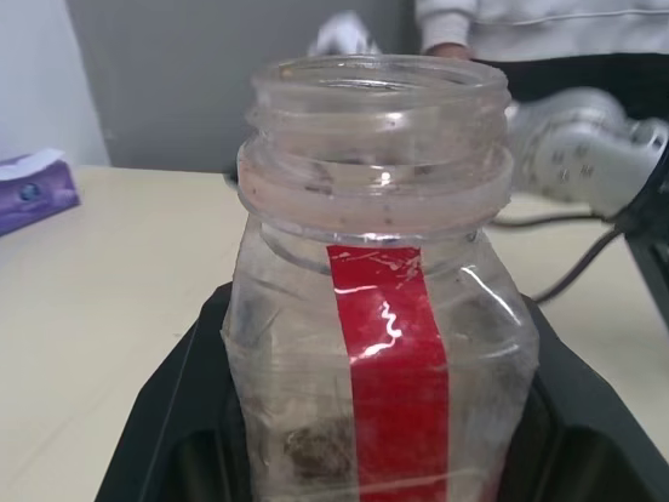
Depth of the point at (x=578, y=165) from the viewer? Its depth is about 24.8cm.
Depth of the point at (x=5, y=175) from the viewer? Its depth is about 54.5cm.
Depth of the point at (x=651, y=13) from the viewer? Its depth is about 67.8cm.
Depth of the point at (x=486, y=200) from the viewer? Its depth is about 6.4cm.
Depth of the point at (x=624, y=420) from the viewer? Its depth is about 6.2cm.
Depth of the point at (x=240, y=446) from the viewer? Its depth is about 6.4cm.
